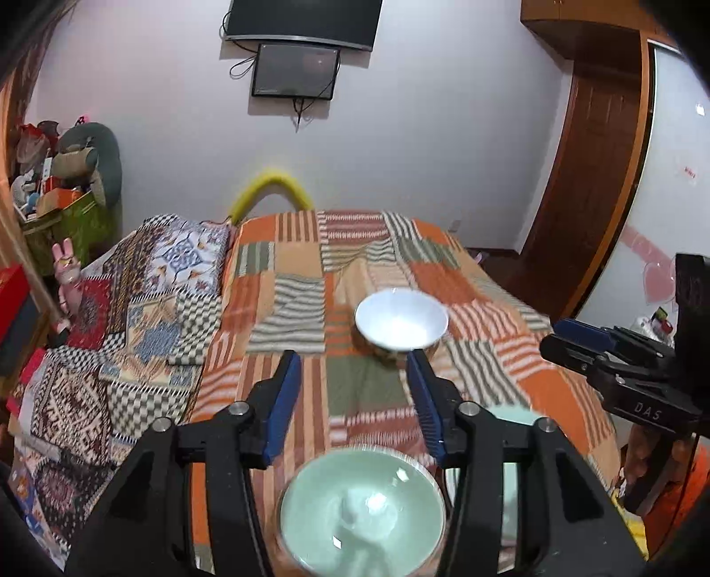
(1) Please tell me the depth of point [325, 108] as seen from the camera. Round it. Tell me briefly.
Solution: About 1.2 m.
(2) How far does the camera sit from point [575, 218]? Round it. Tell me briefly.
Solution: Close to 1.6 m.
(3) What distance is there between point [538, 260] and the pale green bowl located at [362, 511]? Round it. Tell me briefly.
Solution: About 2.5 m, straight-line.
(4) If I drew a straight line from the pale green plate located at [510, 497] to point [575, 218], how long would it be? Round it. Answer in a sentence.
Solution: They're about 2.2 m apart.
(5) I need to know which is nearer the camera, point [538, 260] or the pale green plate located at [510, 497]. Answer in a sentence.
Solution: The pale green plate located at [510, 497] is the nearer one.
